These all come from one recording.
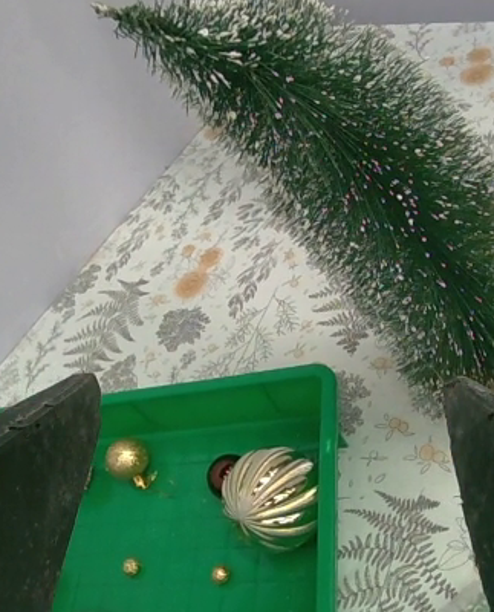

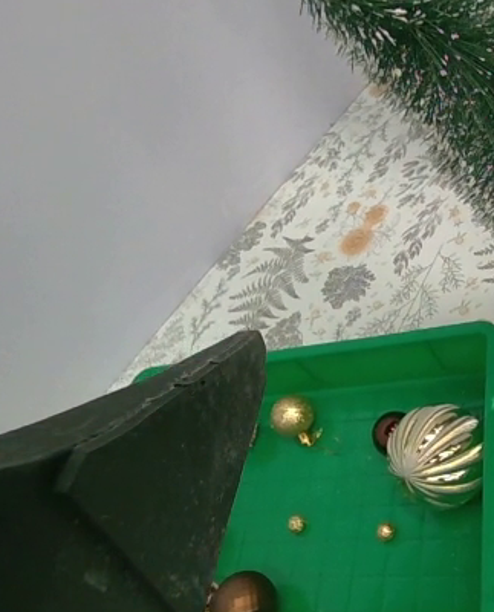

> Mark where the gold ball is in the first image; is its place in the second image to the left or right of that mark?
Right.
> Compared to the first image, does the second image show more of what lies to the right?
No.
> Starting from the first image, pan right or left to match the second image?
Left.
